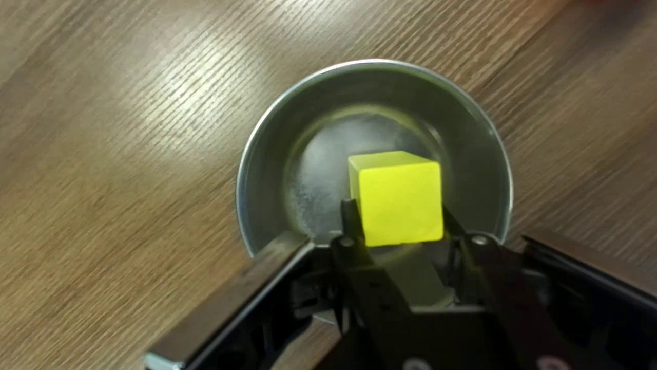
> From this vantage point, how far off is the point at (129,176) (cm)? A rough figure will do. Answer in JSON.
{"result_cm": 22}
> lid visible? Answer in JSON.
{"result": false}
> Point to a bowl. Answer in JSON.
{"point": [321, 169]}
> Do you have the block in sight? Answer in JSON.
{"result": true}
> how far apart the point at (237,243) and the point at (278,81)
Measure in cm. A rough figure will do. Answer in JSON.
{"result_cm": 10}
